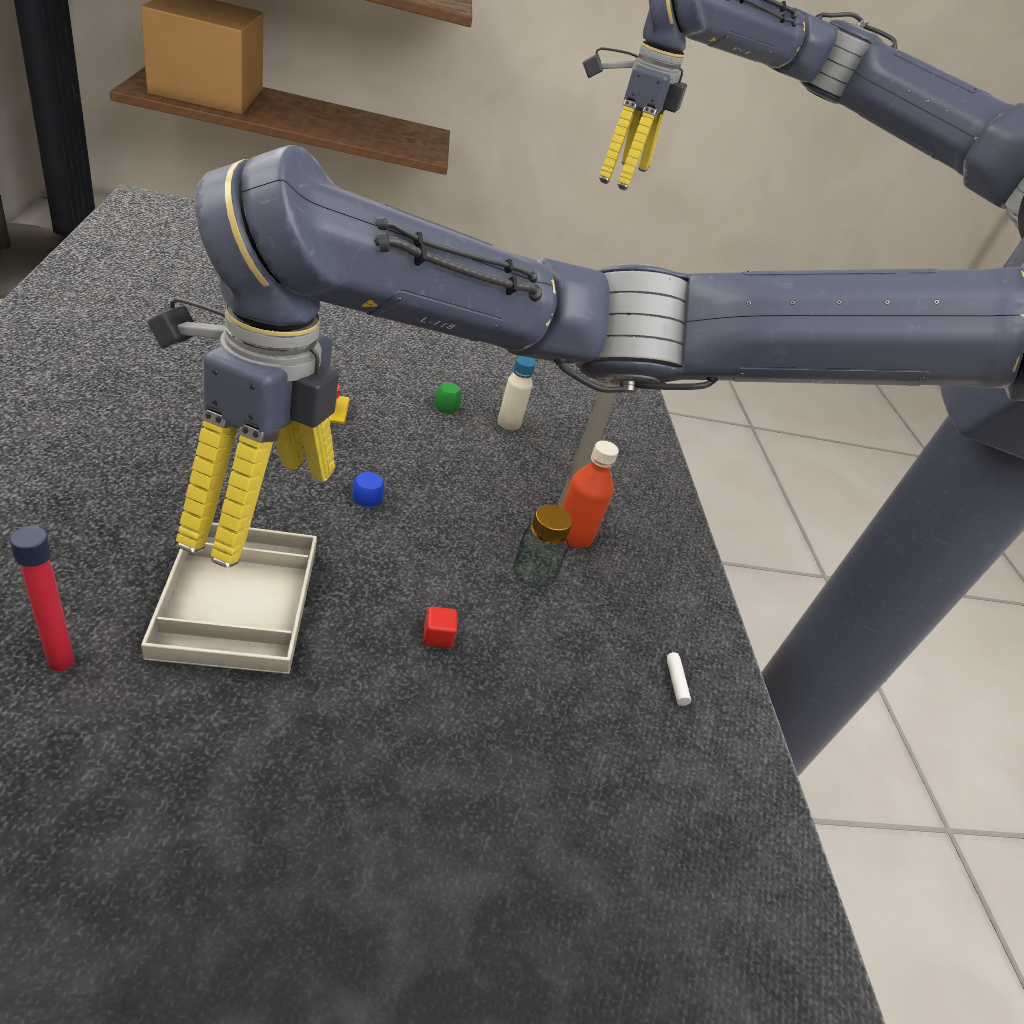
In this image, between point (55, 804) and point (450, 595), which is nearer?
point (55, 804)

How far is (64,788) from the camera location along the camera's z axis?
0.633 metres

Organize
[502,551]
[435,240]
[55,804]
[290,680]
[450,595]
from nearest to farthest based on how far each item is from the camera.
[435,240] → [55,804] → [290,680] → [450,595] → [502,551]

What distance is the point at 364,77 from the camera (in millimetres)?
2908

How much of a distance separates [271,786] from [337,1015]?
19.3 cm

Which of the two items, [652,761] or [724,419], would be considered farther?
[724,419]

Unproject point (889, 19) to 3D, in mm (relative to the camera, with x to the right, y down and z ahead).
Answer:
(1433, -1869, 2857)

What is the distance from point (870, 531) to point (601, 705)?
48.3cm

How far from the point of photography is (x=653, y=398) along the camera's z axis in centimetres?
135.7

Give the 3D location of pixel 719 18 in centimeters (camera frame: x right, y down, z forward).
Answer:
(28.7, -68.3, 104.1)

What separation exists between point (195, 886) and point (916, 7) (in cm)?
360.3

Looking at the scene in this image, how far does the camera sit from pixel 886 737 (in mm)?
1898

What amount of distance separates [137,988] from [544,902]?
318mm

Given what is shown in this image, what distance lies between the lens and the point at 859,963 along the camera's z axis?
67.6 cm

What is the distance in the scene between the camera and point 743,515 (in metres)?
2.474

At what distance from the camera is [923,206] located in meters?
3.338

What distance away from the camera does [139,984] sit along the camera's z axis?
0.545m

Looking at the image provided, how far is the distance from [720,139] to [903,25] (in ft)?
2.447

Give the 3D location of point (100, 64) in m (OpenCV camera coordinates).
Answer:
(-1.553, -1.688, 2.840)

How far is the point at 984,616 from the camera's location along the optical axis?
2.363 metres

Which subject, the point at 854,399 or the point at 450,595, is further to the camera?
the point at 854,399

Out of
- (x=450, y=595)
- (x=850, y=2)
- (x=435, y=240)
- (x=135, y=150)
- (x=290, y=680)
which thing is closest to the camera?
(x=435, y=240)

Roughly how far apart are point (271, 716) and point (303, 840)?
127 millimetres
